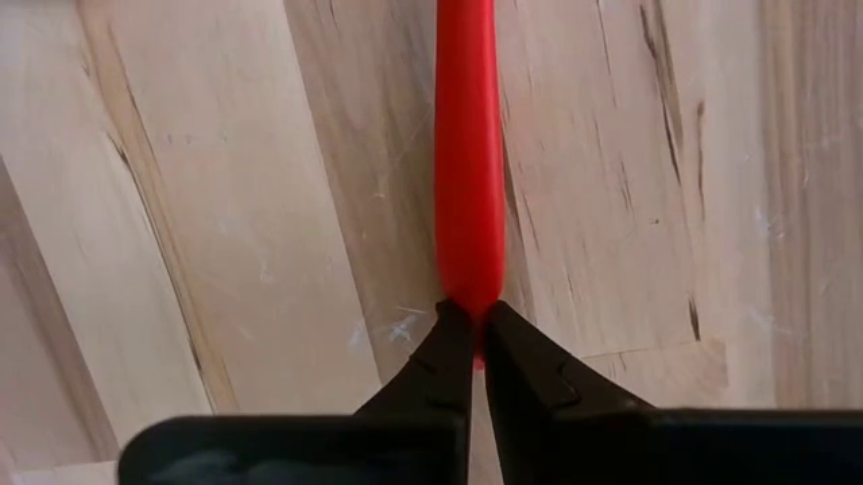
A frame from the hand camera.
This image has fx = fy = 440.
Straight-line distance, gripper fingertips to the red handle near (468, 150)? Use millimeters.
43 mm
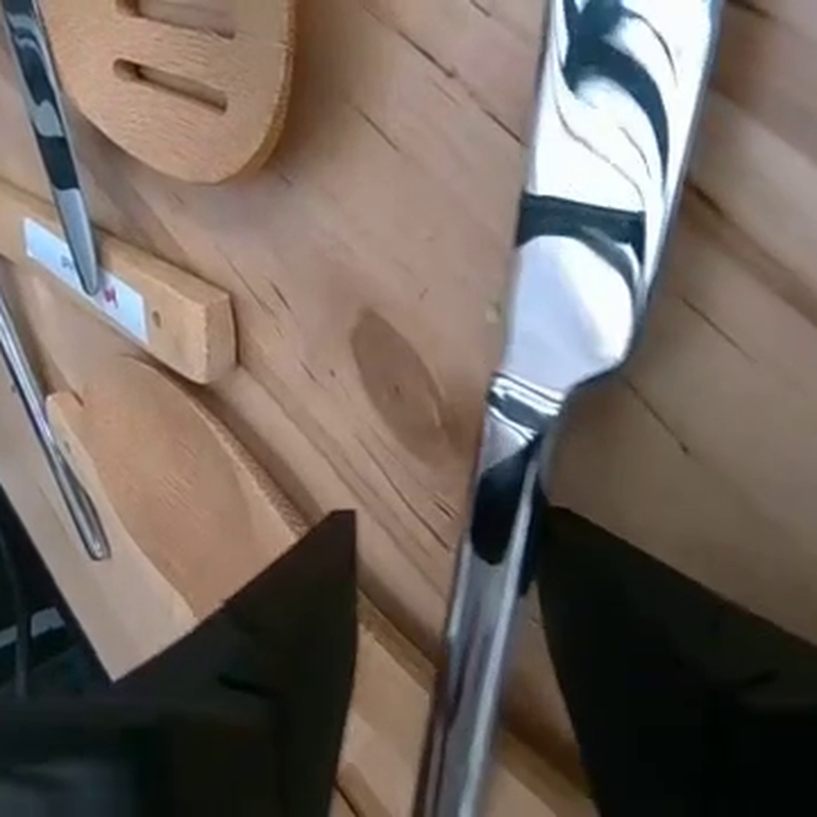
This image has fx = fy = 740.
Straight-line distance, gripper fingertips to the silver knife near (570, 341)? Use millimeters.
43 mm
